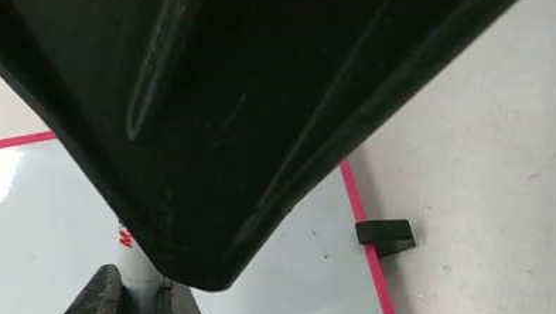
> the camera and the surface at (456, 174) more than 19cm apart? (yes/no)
Yes.
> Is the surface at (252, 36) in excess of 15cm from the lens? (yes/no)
No.
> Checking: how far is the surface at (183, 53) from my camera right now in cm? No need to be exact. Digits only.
7
